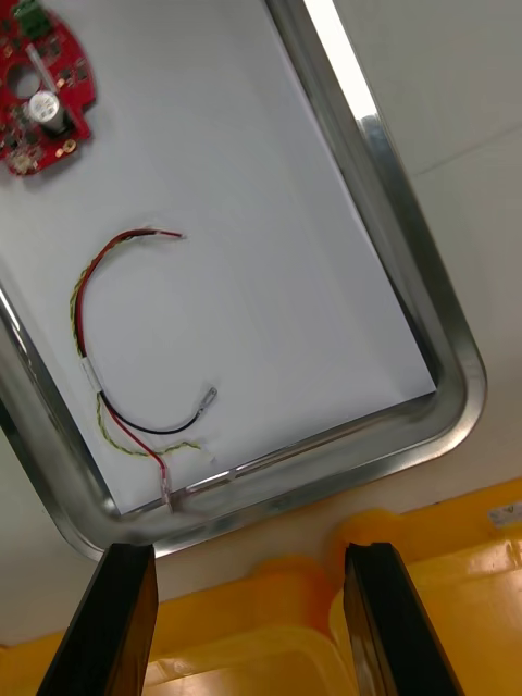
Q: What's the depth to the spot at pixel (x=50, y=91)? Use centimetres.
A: 23.3 cm from the camera.
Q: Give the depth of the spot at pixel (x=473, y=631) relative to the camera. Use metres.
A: The camera is 0.268 m from the spot at pixel (x=473, y=631).
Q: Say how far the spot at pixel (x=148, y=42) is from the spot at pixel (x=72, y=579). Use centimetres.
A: The distance is about 34.6 cm.
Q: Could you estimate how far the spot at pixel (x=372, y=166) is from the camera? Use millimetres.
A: Approximately 200 mm.
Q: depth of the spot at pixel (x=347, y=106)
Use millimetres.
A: Estimated at 198 mm.
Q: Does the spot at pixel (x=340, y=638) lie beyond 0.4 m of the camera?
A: No
